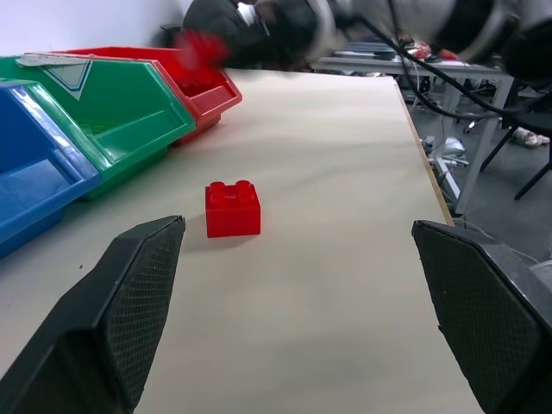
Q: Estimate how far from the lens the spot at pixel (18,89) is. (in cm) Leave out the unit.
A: 18.4
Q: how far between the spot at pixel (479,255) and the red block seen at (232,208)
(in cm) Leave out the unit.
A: 14.3
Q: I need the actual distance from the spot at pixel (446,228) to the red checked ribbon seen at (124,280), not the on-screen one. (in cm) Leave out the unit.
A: not in frame
